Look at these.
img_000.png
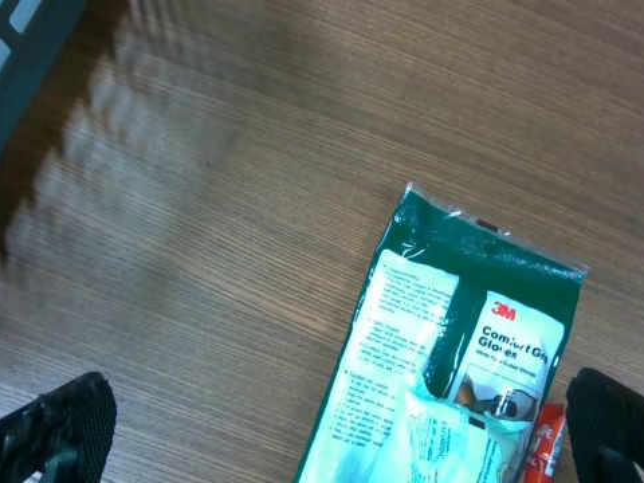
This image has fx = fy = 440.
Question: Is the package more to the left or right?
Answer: right

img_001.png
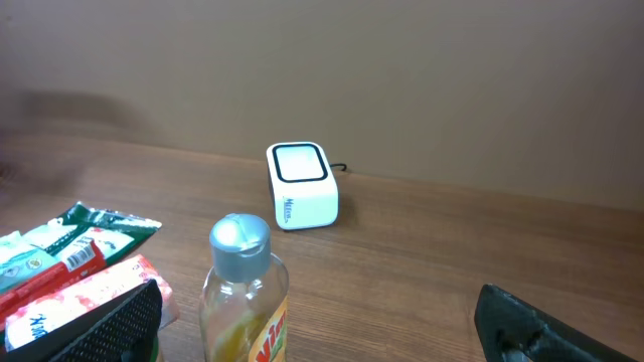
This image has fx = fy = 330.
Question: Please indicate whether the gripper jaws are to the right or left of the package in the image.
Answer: right

